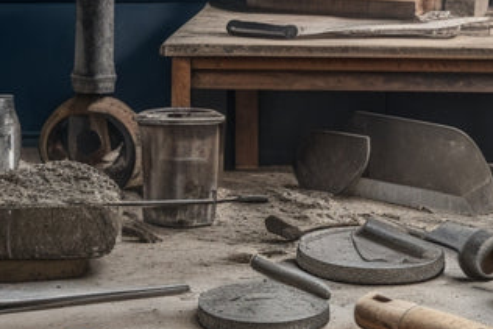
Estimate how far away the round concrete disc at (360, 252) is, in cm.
260.5
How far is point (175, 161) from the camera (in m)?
3.04
